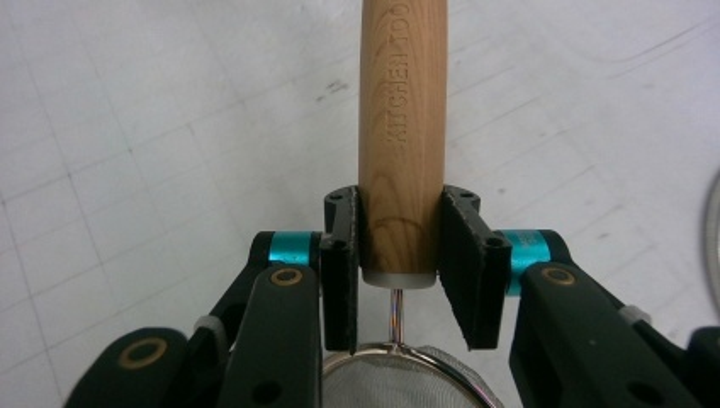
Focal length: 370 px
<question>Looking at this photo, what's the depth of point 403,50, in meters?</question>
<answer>0.092</answer>
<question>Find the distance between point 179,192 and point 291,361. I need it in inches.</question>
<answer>4.5</answer>
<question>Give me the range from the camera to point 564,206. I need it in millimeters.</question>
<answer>151</answer>
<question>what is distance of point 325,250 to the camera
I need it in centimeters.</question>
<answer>7.1</answer>
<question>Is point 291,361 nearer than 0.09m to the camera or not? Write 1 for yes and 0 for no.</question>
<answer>1</answer>
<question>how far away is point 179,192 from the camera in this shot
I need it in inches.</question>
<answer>5.6</answer>
